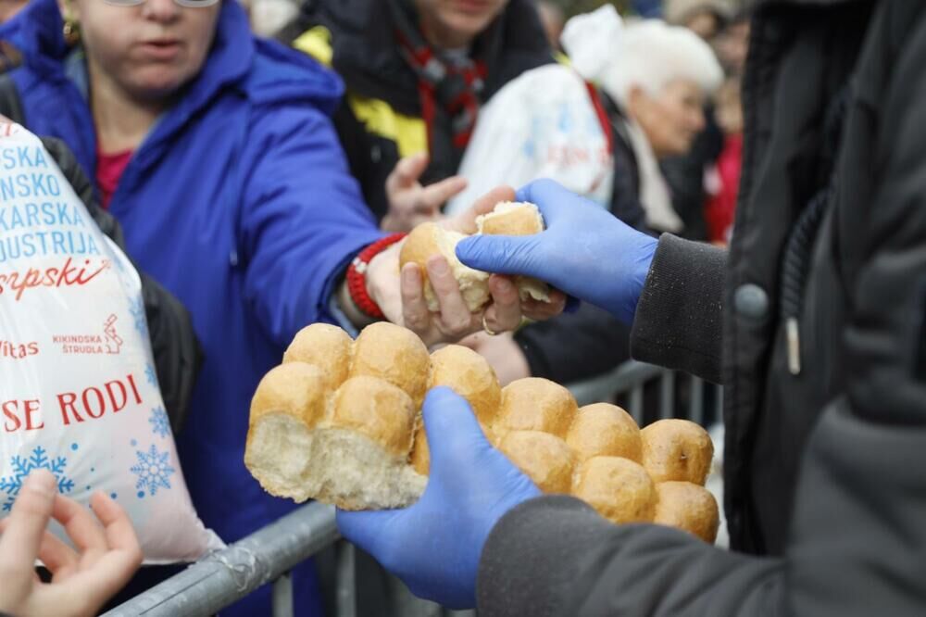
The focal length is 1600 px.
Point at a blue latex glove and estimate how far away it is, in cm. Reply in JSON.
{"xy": [444, 508], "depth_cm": 111.6}
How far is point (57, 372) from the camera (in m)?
1.26
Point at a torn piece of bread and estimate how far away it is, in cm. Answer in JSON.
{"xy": [466, 274], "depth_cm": 144.6}
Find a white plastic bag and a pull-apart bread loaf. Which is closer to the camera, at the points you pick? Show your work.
White plastic bag: pixel (539, 138), depth ≈ 189.0 cm
Pull-apart bread loaf: pixel (530, 422), depth ≈ 118.7 cm
Comparison: 118.7 < 189.0
Answer: pull-apart bread loaf
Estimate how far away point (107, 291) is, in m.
1.32
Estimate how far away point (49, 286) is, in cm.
127.7
